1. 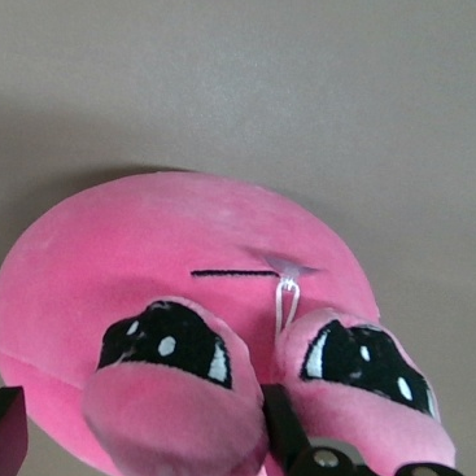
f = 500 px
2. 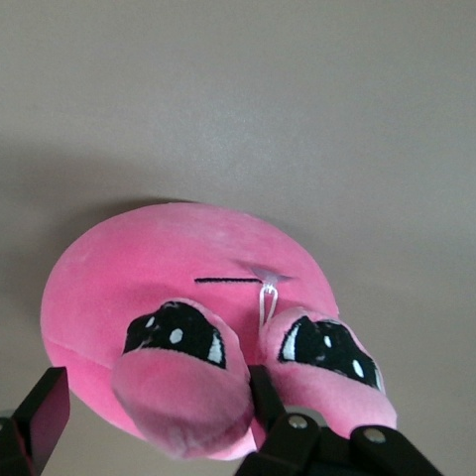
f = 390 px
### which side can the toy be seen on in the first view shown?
left

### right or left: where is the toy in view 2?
left

